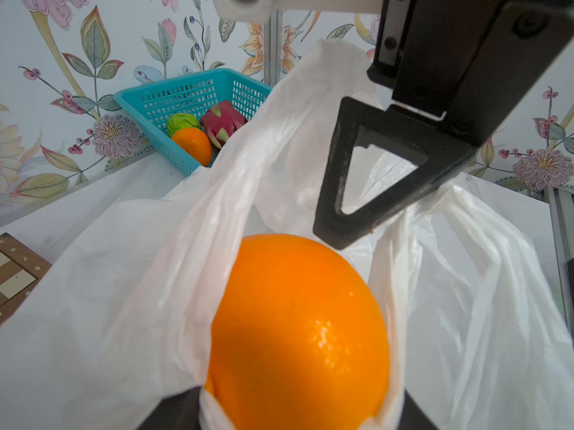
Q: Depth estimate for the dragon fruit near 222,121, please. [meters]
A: 0.458 m.
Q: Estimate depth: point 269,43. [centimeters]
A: 68.6 cm.
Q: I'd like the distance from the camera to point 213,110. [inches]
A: 18.3 in.
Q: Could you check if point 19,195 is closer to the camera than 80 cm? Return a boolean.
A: True
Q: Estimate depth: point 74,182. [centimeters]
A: 45.3 cm.
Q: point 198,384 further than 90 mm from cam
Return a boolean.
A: False
